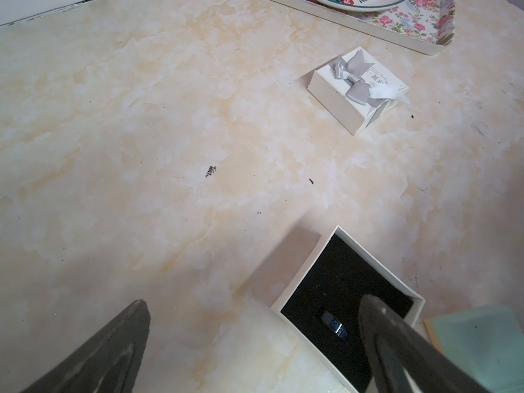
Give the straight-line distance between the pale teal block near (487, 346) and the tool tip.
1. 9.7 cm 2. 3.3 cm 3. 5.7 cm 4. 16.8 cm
4. 16.8 cm

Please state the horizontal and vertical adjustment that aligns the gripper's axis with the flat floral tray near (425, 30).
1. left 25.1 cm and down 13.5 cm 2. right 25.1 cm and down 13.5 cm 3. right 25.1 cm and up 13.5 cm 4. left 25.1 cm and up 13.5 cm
3. right 25.1 cm and up 13.5 cm

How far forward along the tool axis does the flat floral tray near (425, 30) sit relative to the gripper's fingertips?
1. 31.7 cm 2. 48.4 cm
1. 31.7 cm

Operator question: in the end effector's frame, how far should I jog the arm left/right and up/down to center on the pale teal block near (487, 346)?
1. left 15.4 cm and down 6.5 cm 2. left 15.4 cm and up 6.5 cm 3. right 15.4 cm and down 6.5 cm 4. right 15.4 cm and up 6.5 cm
3. right 15.4 cm and down 6.5 cm

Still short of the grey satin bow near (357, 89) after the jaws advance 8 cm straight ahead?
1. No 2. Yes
2. Yes

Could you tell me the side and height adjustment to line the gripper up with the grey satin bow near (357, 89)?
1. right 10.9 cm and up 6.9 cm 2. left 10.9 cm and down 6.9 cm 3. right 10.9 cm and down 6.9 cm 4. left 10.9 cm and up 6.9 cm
1. right 10.9 cm and up 6.9 cm

